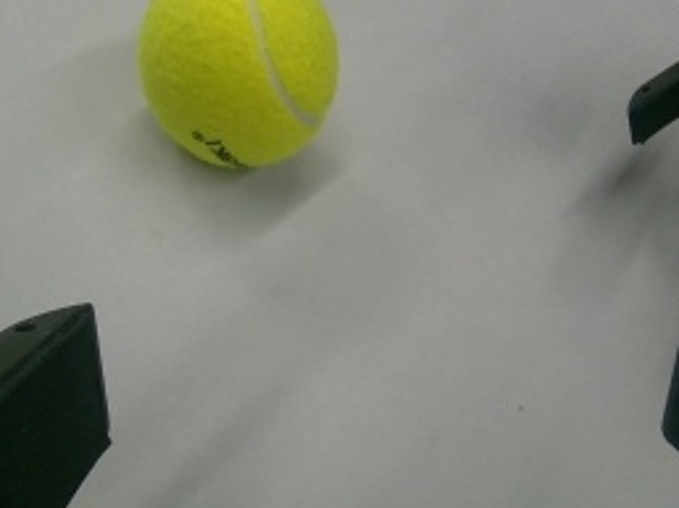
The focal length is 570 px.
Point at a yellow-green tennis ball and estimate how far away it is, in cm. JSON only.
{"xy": [235, 56], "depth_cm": 16.4}
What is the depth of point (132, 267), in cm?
18.7
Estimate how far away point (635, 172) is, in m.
0.29
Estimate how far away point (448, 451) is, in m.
0.19
